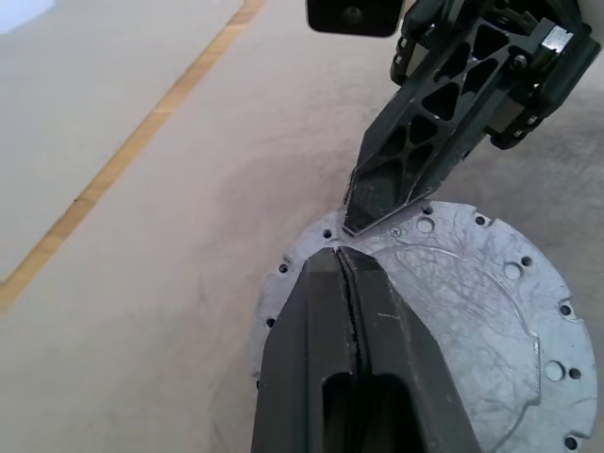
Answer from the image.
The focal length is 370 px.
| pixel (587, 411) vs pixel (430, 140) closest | pixel (587, 411) |
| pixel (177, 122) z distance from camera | 0.26 metres |
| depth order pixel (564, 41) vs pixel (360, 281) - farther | pixel (564, 41) |
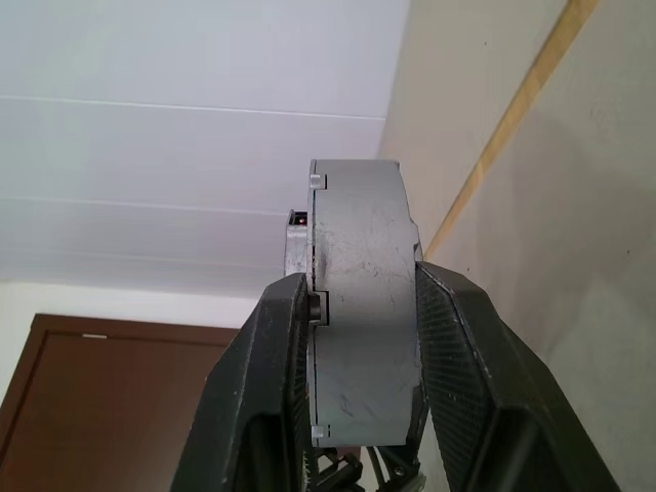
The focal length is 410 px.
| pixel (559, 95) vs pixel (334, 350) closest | pixel (334, 350) |
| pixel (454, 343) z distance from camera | 0.07 metres |
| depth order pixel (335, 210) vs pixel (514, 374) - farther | pixel (335, 210) |
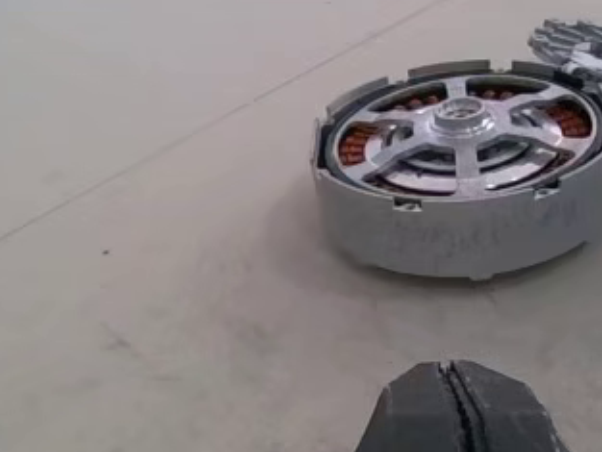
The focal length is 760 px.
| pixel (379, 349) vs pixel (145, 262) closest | pixel (379, 349) |
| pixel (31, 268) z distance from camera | 0.23 metres |
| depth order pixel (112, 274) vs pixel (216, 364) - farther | pixel (112, 274) |
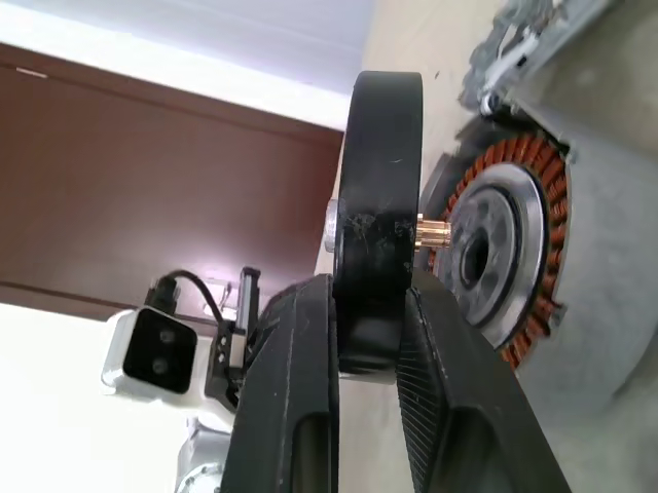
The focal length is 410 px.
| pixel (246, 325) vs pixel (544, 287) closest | pixel (544, 287) |
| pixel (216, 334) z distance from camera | 0.22 metres |
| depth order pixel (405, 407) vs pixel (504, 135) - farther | pixel (504, 135) |
